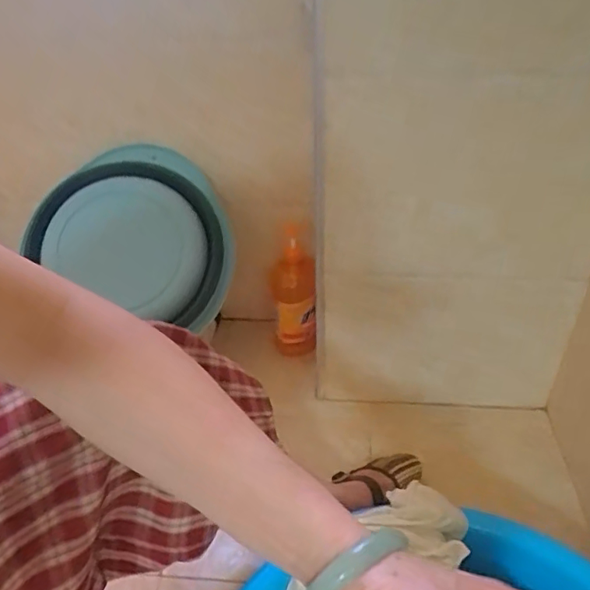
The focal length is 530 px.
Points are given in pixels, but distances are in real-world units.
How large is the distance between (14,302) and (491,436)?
2.810ft

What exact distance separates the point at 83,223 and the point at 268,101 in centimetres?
40.7

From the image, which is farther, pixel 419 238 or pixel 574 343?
pixel 574 343

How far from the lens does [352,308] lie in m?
0.92

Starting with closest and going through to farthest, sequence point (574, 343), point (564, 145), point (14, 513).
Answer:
1. point (14, 513)
2. point (564, 145)
3. point (574, 343)

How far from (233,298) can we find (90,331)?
0.86m

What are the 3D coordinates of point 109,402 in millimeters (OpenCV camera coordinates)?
(-105, 60, 301)

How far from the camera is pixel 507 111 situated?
2.169 ft

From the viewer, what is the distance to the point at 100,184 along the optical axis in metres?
0.95

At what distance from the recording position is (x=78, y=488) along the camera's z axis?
1.461ft

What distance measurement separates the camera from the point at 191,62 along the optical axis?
35.55 inches

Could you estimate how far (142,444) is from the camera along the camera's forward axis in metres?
0.30

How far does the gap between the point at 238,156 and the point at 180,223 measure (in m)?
0.17

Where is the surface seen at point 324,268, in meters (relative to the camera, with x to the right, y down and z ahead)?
(0.049, -0.044, 0.896)

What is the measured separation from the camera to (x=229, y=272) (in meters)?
0.92

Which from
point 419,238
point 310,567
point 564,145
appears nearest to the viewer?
point 310,567

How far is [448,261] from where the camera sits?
822 mm

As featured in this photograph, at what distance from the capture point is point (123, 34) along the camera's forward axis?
2.917 feet

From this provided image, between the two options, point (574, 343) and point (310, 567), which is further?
point (574, 343)

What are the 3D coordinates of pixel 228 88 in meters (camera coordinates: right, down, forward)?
(-0.113, -0.350, 0.903)

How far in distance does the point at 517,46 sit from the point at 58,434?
2.006ft

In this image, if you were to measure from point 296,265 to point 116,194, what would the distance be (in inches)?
13.58
